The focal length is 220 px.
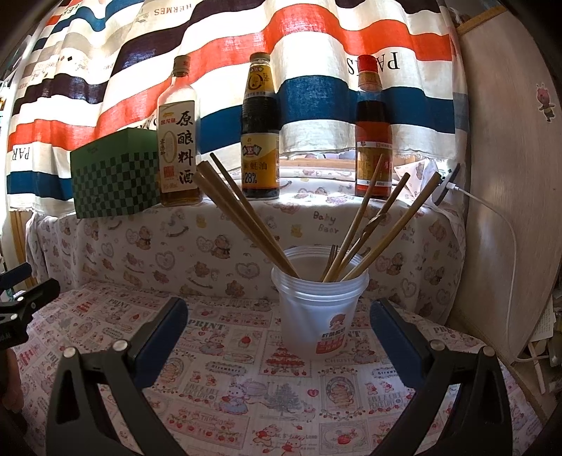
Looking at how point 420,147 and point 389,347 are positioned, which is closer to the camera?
point 389,347

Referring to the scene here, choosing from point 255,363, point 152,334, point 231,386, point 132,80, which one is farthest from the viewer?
point 132,80

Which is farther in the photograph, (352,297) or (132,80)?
(132,80)

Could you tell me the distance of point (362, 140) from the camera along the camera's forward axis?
0.947 feet

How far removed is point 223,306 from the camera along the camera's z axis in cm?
30.0

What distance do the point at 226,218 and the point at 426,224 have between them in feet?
0.94

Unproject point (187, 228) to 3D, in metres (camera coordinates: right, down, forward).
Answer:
(-0.133, -0.012, 0.290)

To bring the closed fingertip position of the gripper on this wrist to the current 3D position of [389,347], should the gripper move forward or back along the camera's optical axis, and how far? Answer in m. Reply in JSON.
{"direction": "back", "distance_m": 0.051}

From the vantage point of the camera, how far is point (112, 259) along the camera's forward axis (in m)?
0.31

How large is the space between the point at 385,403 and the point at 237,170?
0.38 meters

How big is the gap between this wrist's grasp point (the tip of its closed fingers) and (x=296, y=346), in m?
0.11

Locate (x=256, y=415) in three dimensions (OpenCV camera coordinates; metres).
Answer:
(-0.019, 0.154, 0.137)

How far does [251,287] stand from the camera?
0.31m

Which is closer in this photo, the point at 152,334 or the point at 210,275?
the point at 152,334

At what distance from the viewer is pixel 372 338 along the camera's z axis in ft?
0.74

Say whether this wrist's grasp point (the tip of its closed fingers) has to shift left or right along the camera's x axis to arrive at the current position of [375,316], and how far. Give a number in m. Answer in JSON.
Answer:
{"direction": "right", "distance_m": 0.047}

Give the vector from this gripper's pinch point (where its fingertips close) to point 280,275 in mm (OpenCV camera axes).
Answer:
(0, -2, 59)

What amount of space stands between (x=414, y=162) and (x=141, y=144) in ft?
1.51

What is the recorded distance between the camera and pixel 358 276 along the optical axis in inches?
7.00

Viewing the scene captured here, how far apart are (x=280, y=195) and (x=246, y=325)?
8.08 inches

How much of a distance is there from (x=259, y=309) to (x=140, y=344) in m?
0.25

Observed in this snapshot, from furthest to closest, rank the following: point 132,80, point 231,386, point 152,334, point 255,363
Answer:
1. point 132,80
2. point 255,363
3. point 231,386
4. point 152,334

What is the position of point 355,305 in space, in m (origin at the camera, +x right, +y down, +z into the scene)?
(0.073, 0.066, 0.190)

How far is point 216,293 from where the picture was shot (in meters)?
0.32

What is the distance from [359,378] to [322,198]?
23.9 cm

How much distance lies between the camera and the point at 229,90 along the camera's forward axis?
282 millimetres

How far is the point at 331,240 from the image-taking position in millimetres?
284
